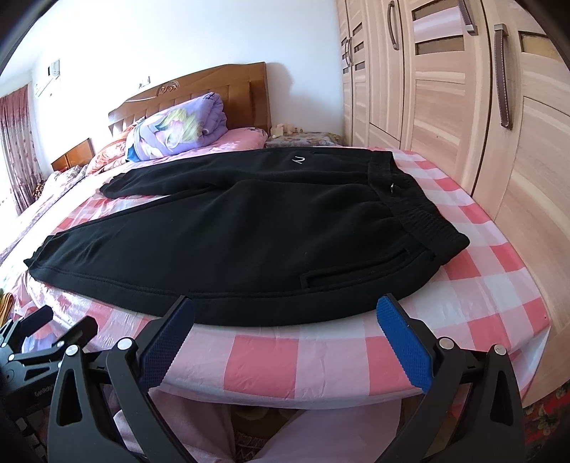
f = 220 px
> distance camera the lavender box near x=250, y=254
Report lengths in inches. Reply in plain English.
I'd need a view that shows the lavender box, and this one doesn't.
> I want the depth gap: how far behind the spot at x=274, y=240 is the spot at x=239, y=164, in inches? Reply in plain English.
From the viewpoint, the spot at x=239, y=164 is farther than the spot at x=274, y=240 by approximately 8.8 inches.
> Let me know the depth of the waistband near x=417, y=214. Report lengths in inches. Reply in plain English.
Seen from the camera, the waistband near x=417, y=214 lies at a depth of 10.0 inches.
